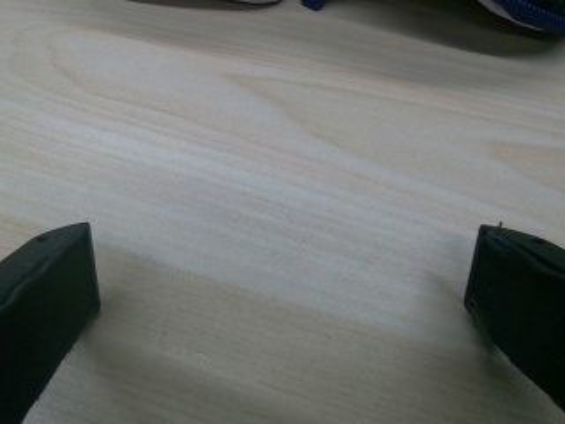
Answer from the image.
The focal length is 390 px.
Prompt: Would the spot at pixel [22, 207] be more than 200 mm from the camera in this shot? (yes/no)
Response: no

Prompt: How much distance separates the camera from the spot at pixel [122, 246]? I need it in millimetres.
Response: 102

Prompt: Quick one: depth of the spot at pixel [205, 158]? I need it in millimetres.
Response: 117

Prompt: Tell me the distance from the viewpoint to the spot at pixel [262, 389]. I need it in millimetres.
Response: 89

Prompt: At what distance from the camera does the spot at pixel [470, 336] appear? I need it in millimetres.
Response: 99

Prompt: In three-dimensional space, how far apart are the spot at pixel [262, 389] and the spot at pixel [122, 246]? I need it in millimetres.
Response: 52

Prompt: What's nearer the camera in this picture, the spot at pixel [486, 39] or the spot at pixel [322, 163]?
Response: spot at pixel [322, 163]

Prompt: The spot at pixel [22, 207] and the spot at pixel [486, 39]: distance? I need it in millimetres.
Response: 171

